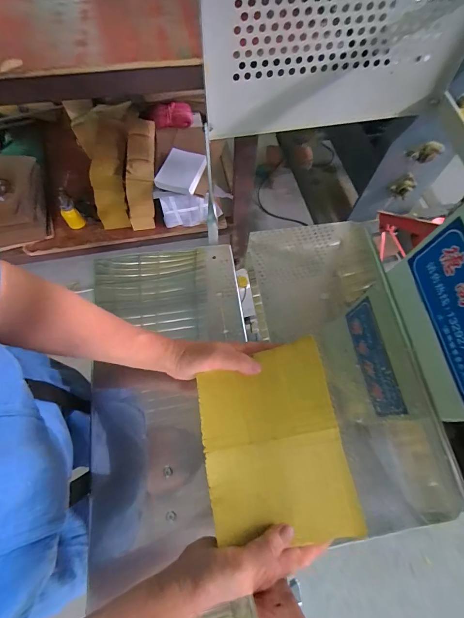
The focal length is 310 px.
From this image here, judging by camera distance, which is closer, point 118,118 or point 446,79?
point 446,79

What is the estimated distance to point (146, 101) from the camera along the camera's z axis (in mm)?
1025

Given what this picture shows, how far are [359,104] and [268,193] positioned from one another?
3.641 feet

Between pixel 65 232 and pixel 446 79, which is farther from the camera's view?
pixel 65 232

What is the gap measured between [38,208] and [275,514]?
109.0 cm

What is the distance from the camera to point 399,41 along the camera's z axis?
0.547 meters

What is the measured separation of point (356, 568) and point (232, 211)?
4.169ft

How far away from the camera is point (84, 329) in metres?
0.367

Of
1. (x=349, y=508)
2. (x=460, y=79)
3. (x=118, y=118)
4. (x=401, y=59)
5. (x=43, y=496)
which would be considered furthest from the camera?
(x=118, y=118)

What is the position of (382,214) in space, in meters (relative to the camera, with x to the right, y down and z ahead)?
(0.311, -0.196, 0.650)

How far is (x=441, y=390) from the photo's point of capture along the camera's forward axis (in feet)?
1.588

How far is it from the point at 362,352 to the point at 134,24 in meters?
0.861

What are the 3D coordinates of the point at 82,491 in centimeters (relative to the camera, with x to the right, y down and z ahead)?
(-20.1, 24.6, 42.4)

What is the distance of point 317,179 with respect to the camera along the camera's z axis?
1806 mm

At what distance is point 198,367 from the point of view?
38.7 centimetres

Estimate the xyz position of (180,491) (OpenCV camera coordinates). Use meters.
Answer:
(-0.158, 0.564, 0.974)

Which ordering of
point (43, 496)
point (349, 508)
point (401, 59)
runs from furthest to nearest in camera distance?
point (401, 59) → point (349, 508) → point (43, 496)

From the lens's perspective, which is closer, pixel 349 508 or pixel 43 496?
pixel 43 496

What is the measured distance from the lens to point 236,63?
526 millimetres

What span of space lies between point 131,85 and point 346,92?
43.0 cm

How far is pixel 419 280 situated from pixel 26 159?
1.165m

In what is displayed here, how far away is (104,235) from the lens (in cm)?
106.0

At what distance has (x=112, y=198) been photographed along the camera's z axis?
0.970 meters
